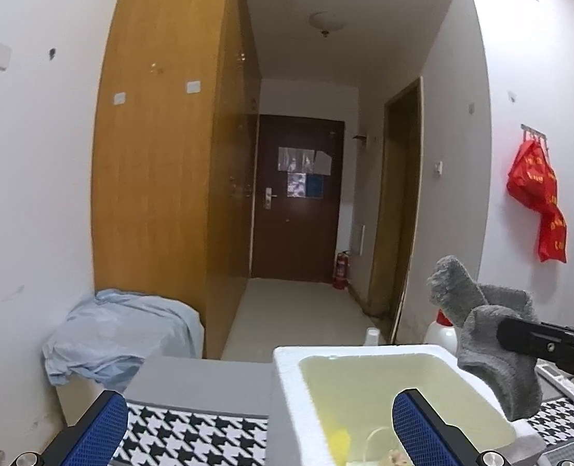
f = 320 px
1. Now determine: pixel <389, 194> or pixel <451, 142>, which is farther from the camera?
Pixel <389, 194> is farther.
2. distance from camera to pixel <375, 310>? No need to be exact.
That's 10 feet.
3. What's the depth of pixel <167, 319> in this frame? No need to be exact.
That's 4 feet.
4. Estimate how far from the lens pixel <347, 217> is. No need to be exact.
I'd say 13 feet.
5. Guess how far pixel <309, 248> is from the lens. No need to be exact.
Roughly 13 feet from the viewpoint.
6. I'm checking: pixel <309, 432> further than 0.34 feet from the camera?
Yes.
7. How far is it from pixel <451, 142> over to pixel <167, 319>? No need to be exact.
Best guess: 6 feet.
